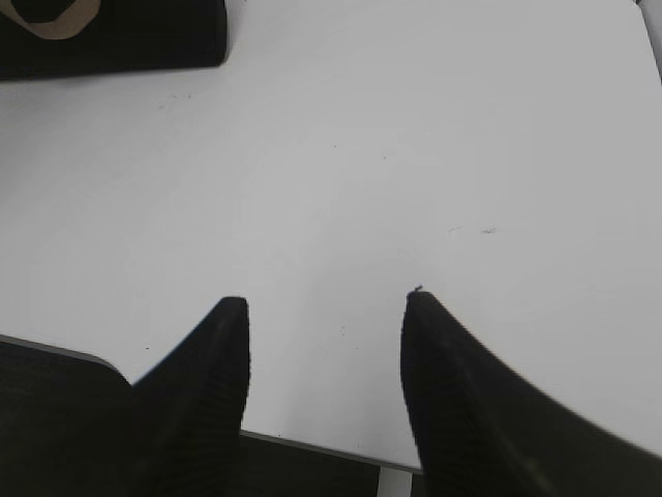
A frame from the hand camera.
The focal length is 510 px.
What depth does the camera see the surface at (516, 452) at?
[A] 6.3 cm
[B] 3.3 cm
[A]

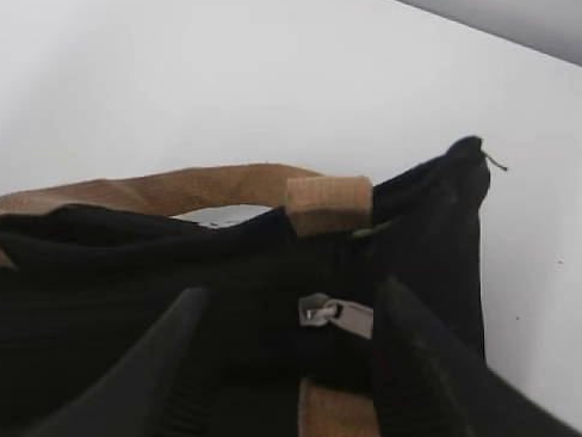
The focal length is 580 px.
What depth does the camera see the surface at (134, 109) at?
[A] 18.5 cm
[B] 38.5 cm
[B]

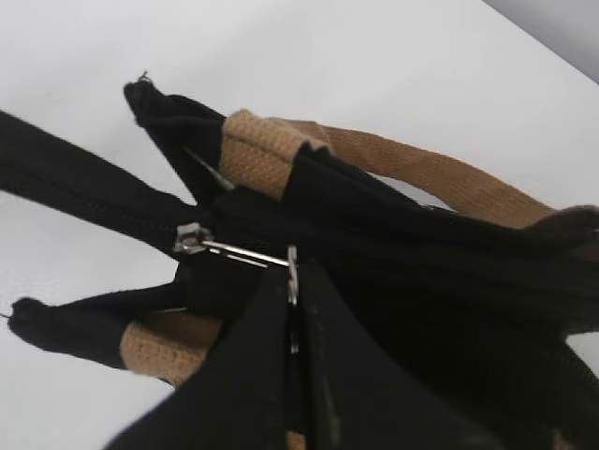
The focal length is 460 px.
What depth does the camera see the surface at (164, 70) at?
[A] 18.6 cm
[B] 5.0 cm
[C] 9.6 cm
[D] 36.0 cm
[D]

